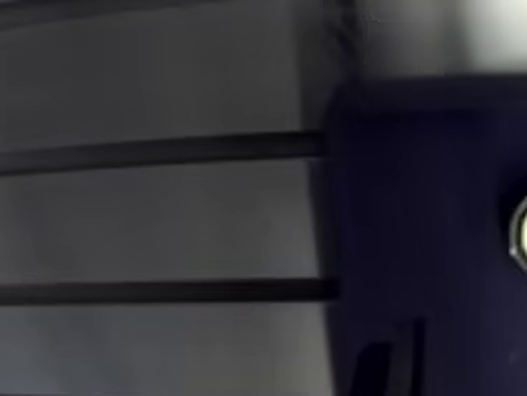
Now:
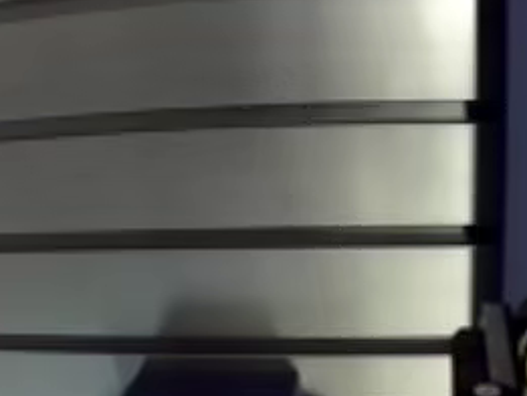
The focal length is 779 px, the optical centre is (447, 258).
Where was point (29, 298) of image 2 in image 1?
out of view
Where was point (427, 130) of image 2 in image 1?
[274, 310]
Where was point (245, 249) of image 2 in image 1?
out of view
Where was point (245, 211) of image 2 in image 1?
[103, 384]
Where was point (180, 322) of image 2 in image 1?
out of view
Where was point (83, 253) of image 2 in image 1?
out of view
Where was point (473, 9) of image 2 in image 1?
[306, 177]
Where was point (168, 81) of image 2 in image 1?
[5, 259]
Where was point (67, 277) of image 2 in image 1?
out of view
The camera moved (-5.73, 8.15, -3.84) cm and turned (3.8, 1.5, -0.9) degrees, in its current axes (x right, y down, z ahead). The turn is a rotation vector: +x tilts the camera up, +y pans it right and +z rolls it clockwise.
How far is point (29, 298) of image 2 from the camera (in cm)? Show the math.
In image 1: out of view, so can't triangulate
Depth by eye ≈ 31.1 cm
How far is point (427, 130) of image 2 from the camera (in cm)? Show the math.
In image 1: (274, 310)
Lens distortion: small
With the camera's turn undone = (274, 310) rotated by (-3.8, -1.5, 0.9) degrees = (250, 360)
Shift in y = 360 - 130 = 230 px
Pixels from centre = 360 - 258 = 102 px
Depth = (focal length × move down - pixels from centre × move ahead) / shift = (779 × 8.15 - 102 × (-3.84)) / 230 = (6348.85 - (-391.68)) / 230 = 6740.53 / 230 = 29.3 cm
